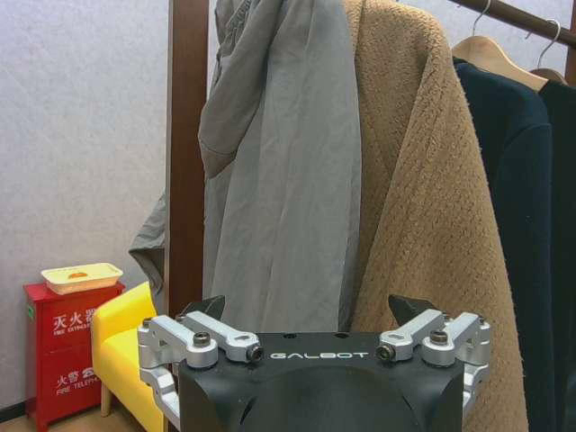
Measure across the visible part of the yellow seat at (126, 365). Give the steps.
Actual span: about 51.3 cm
Edges: (120, 295), (131, 414)
Apparent span = sqrt((131 - 120)^2 + (414 - 295)^2) = 120 px
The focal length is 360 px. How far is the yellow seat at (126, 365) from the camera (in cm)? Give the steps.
Depth = focal length * actual span / apparent span = 360 * 51.3 / 120 = 153.9 cm
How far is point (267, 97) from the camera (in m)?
0.280
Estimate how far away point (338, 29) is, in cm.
20.9
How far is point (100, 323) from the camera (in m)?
1.521
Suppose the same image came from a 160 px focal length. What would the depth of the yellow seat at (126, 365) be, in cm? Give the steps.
Depth = focal length * actual span / apparent span = 160 * 51.3 / 120 = 68.4 cm
